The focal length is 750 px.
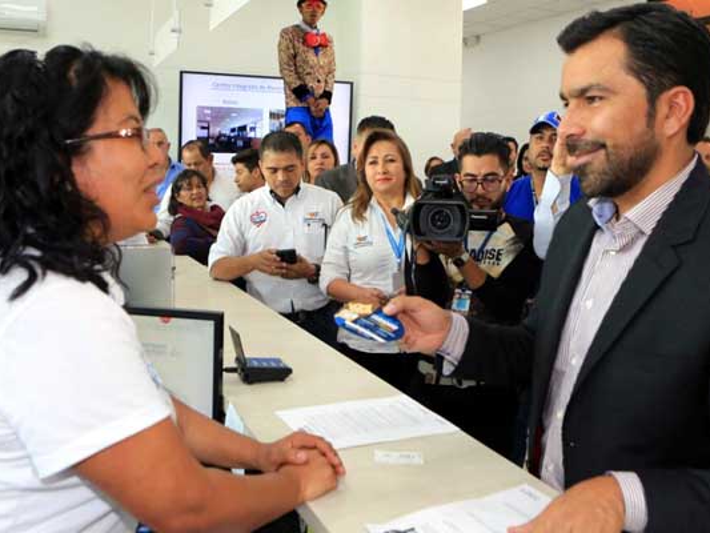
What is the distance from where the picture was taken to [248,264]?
3.58m

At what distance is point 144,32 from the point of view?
319 inches

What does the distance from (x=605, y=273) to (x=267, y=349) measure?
135cm

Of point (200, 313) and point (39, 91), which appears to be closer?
point (39, 91)

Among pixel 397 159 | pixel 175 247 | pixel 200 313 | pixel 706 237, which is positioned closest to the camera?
pixel 706 237

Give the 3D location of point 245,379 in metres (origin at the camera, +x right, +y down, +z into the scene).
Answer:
(-0.31, 0.32, 2.12)

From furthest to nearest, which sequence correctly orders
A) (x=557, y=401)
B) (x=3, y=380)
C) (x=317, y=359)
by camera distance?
(x=317, y=359) > (x=557, y=401) > (x=3, y=380)

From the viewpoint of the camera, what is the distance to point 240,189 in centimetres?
549

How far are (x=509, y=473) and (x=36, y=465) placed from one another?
925mm

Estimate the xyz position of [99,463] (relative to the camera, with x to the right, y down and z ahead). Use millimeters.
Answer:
(-322, 247, 947)

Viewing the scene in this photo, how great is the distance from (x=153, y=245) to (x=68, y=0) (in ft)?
21.0

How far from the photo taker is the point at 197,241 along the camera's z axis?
15.3 ft

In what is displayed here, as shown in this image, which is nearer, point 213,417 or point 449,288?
point 213,417

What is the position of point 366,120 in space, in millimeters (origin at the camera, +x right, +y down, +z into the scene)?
(75, -908, 4683)

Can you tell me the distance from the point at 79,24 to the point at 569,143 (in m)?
7.67

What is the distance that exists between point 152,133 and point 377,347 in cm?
187

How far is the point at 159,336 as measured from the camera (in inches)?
76.2

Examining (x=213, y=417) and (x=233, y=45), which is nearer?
(x=213, y=417)

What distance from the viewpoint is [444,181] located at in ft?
8.06

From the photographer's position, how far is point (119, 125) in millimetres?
1125

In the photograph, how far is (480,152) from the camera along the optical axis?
278 centimetres

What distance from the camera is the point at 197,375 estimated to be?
6.33ft

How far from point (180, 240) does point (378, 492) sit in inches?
137
